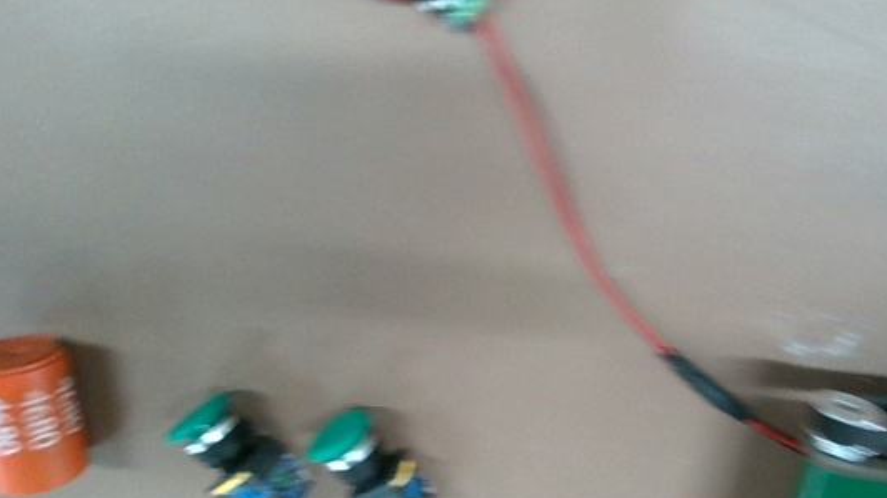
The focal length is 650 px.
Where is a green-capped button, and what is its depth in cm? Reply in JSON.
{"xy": [350, 425], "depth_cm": 36.0}
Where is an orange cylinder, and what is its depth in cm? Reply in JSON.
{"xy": [42, 450], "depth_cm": 35.4}
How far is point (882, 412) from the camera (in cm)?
29.0
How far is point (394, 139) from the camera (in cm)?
31.6
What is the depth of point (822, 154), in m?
0.304
